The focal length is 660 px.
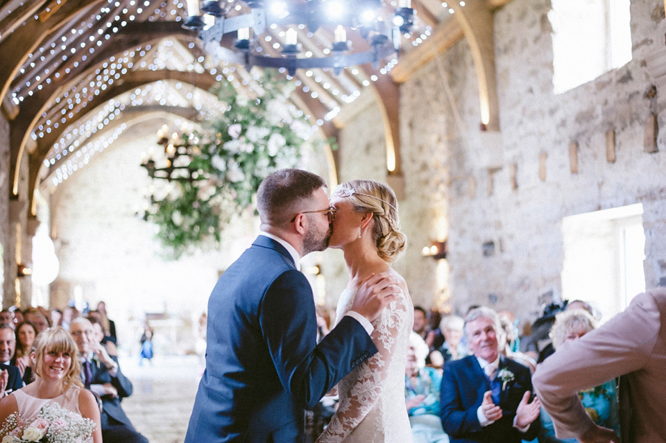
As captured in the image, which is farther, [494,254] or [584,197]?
[494,254]

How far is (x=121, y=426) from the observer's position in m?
3.97

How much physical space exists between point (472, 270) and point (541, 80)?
94.0 inches

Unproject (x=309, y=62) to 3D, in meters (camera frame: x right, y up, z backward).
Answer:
(-0.17, 1.15, -4.80)

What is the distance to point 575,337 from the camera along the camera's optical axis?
344 cm

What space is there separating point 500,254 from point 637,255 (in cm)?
160

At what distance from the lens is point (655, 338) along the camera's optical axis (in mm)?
1338

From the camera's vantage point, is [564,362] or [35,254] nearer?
[564,362]

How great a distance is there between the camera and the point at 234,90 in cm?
591

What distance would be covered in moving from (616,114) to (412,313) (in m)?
3.91

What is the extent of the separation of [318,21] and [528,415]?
2.45 meters

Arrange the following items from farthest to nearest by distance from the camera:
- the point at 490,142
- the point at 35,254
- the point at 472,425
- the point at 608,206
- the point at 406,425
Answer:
1. the point at 35,254
2. the point at 490,142
3. the point at 608,206
4. the point at 472,425
5. the point at 406,425

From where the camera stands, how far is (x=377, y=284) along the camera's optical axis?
1.78 metres

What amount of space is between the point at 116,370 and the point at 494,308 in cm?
422

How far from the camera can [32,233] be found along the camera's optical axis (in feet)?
37.7

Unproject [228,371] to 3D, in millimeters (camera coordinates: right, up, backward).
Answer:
(-269, -386, -1703)

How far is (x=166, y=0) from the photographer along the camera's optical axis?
458 inches

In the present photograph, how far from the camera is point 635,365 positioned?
1.36m

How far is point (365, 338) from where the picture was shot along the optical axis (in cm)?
170

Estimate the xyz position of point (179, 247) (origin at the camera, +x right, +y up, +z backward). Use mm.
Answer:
(-1614, -270, -6945)

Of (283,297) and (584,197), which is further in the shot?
(584,197)

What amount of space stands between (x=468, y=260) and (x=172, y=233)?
340 cm

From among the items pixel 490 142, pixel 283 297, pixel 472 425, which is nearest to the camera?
pixel 283 297
